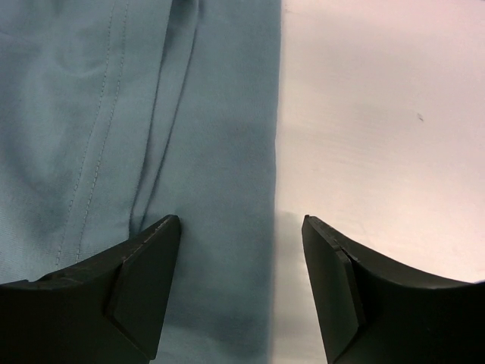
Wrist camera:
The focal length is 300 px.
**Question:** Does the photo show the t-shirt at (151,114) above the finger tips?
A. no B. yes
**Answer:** B. yes

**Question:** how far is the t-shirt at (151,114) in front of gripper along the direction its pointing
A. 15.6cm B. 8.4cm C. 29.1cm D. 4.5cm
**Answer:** D. 4.5cm

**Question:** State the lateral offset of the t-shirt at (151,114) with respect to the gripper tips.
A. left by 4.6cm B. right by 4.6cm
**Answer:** A. left by 4.6cm

